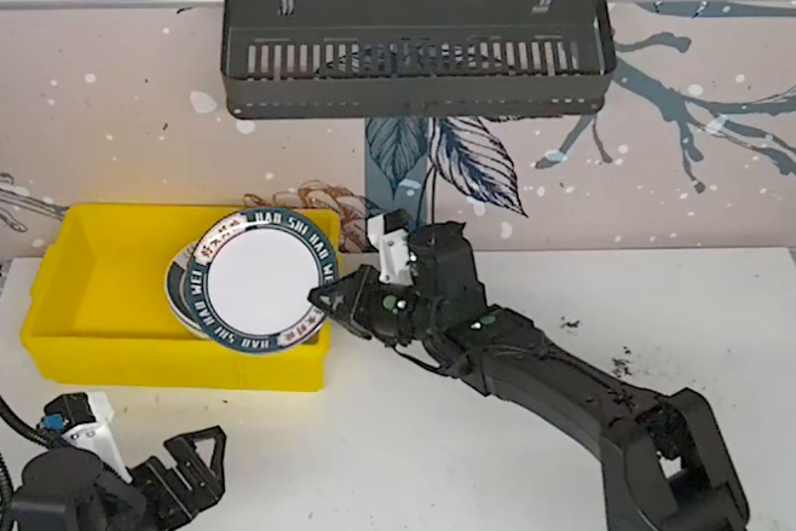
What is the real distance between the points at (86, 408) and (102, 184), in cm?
52.7
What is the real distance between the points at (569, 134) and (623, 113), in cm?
7.4
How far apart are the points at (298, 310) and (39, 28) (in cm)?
45.1
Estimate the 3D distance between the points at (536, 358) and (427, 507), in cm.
28.4
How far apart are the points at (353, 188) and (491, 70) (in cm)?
24.5
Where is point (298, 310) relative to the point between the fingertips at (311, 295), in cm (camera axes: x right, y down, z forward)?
-1.6, 1.7, 0.3
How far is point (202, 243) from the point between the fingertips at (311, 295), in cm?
14.7
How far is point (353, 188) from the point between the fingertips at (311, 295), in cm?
24.6
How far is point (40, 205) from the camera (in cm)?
123.0
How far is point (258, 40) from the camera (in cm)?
97.9
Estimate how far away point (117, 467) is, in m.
0.74
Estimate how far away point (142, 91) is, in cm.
110.2
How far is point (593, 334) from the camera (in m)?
1.18
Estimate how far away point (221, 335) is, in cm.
102.2
